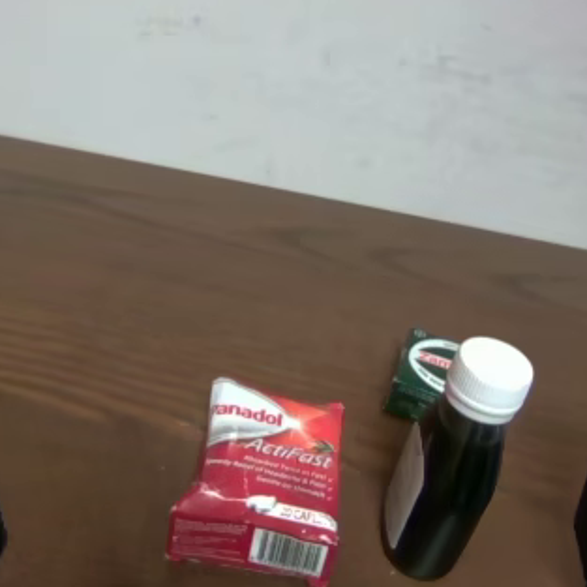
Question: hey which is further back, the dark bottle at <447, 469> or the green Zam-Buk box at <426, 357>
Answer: The green Zam-Buk box

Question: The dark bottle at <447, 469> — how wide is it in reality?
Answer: 4.0 centimetres

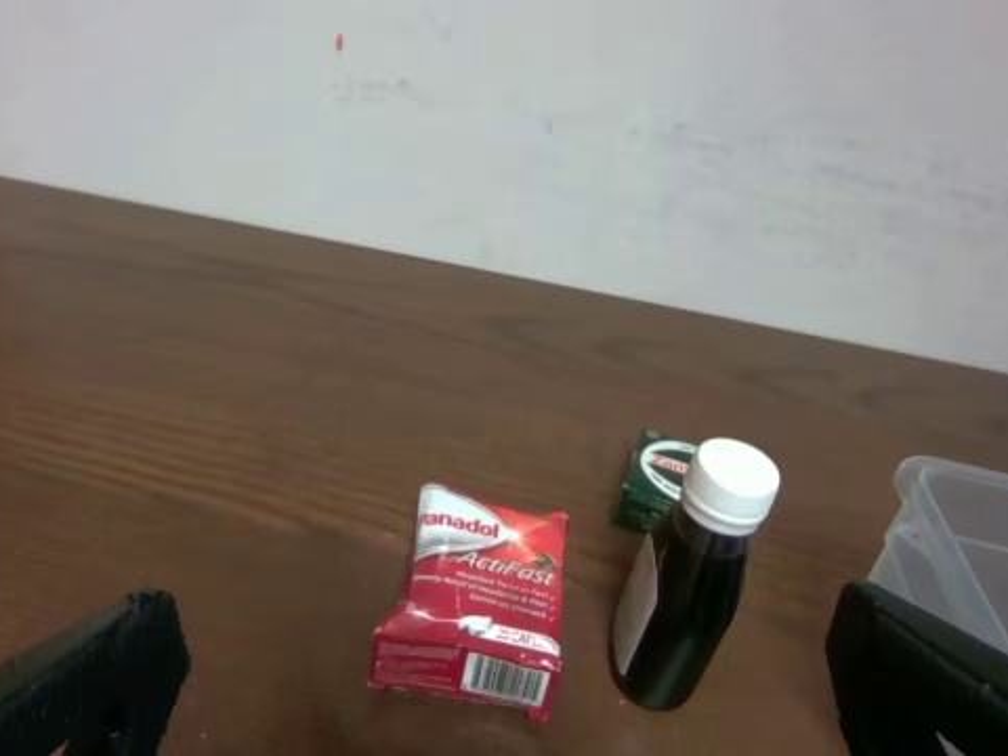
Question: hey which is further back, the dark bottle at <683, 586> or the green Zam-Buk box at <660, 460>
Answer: The green Zam-Buk box

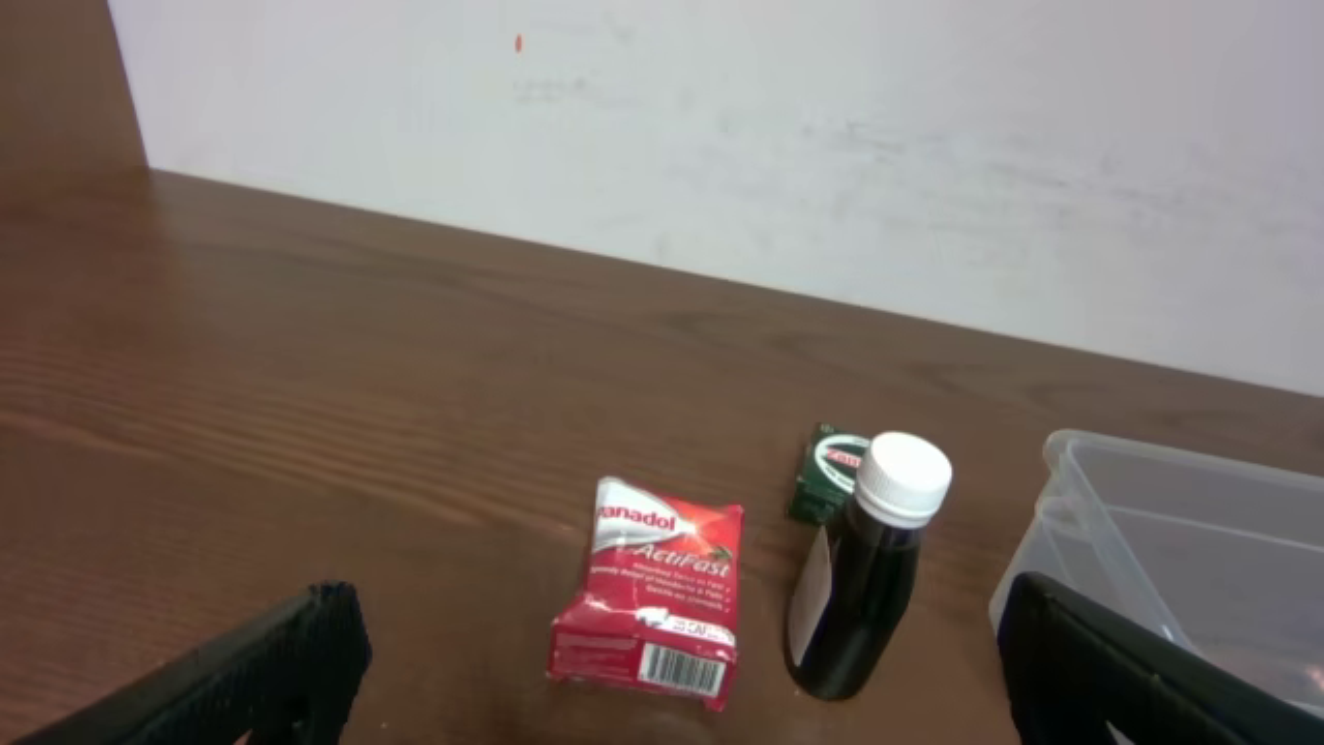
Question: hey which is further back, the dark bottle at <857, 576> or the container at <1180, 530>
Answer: The container

